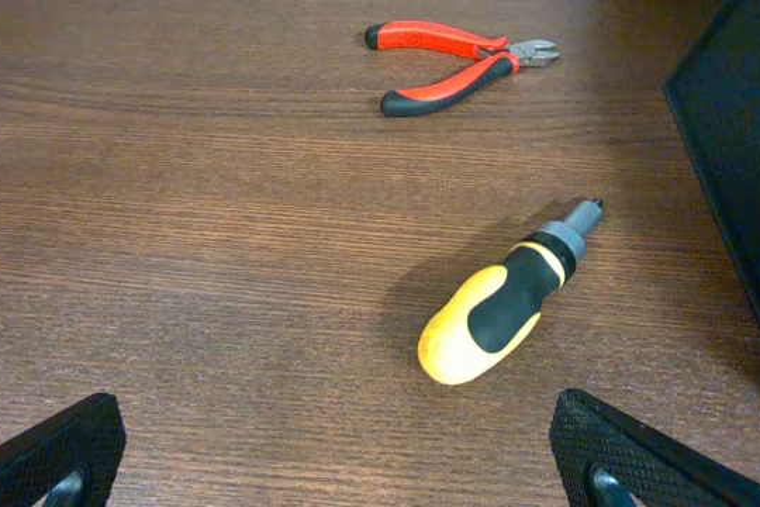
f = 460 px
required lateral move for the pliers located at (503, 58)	Right.
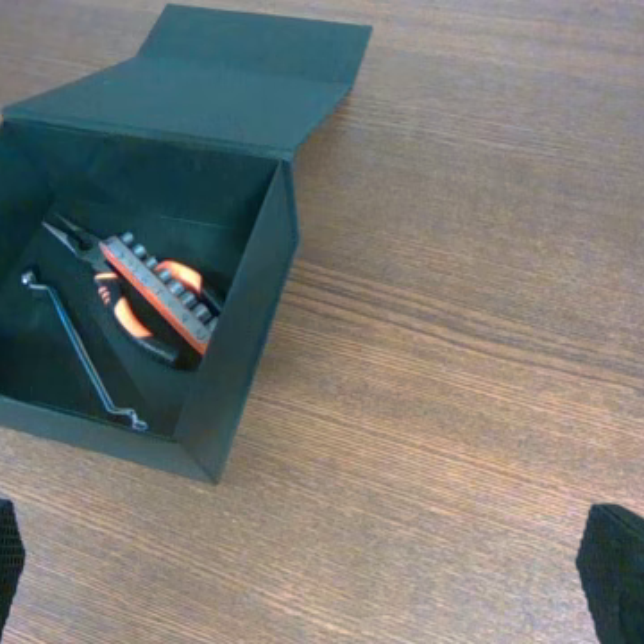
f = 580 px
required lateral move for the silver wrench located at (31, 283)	Left.
